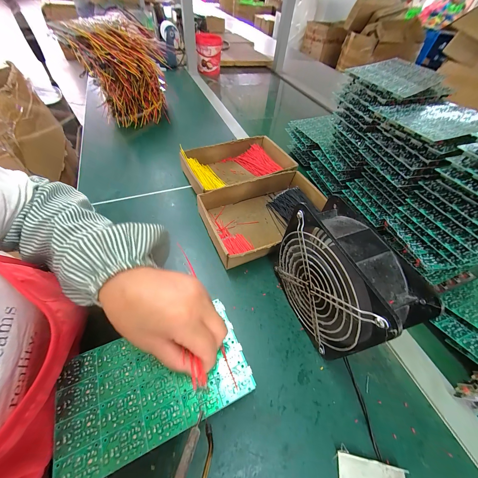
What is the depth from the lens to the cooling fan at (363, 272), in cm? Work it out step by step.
Edges: (301, 203), (372, 347)
Actual span parallel to the image plane: about 19.7 cm
Span in the image = sqrt((372 - 301)^2 + (347 - 203)^2) = 161 px
Focal length: about 210 px
Depth = focal length * actual span / span in the image = 210 * 19.7 / 161 = 25.7 cm
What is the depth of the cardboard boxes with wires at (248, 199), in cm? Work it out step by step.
Edges: (216, 144), (265, 256)
Actual span parallel to the image plane: about 25.7 cm
Span in the image = sqrt((265 - 216)^2 + (256 - 144)^2) = 122 px
Depth = focal length * actual span / span in the image = 210 * 25.7 / 122 = 44.2 cm
